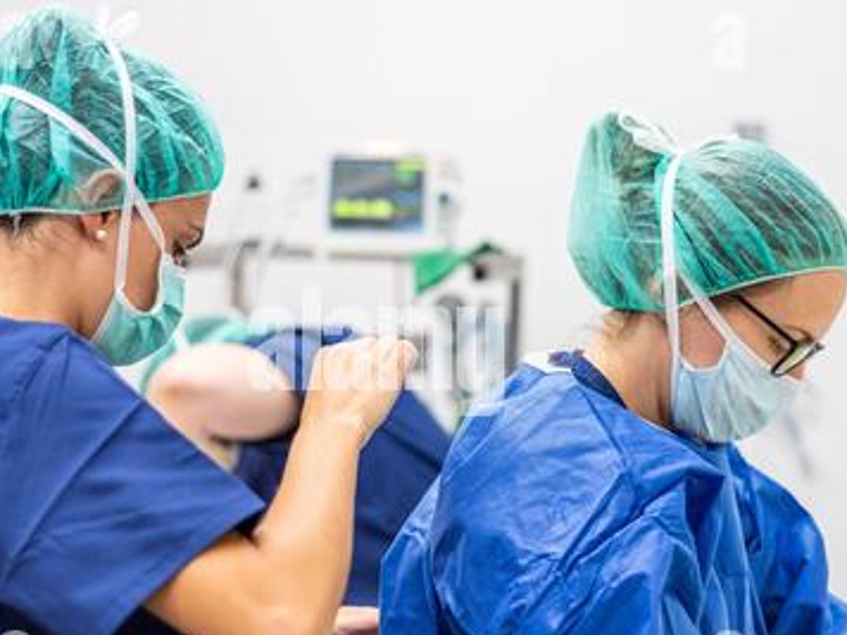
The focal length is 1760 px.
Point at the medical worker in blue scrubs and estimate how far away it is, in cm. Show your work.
Position in the image: (262, 426)
Endpoints: (177, 341), (410, 512)
Size in the image = √((410 − 177)² + (512 − 341)²) = 289 px
Real size ≈ 34.6 cm
Distance from the camera = focal length × real size / size in the image = 1760 × 34.6 / 289 = 210.7 cm
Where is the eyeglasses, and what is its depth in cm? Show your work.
Position in the image: (793, 343)
Endpoints: (736, 296), (802, 362)
Size in the image = √((802 − 736)² + (362 − 296)²) = 93 px
Real size ≈ 8.0 cm
Distance from the camera = focal length × real size / size in the image = 1760 × 8.0 / 93 = 151.4 cm
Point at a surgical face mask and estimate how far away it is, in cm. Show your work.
Position in the image: (122, 315)
Endpoints: (105, 41), (153, 353)
Size in the image = √((153 − 105)² + (353 − 41)²) = 316 px
Real size ≈ 25.8 cm
Distance from the camera = focal length × real size / size in the image = 1760 × 25.8 / 316 = 143.7 cm
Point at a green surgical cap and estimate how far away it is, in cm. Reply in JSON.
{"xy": [51, 153], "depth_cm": 135.8}
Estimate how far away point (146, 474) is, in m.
1.261
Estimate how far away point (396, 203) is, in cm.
282.1
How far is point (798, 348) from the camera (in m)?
1.488
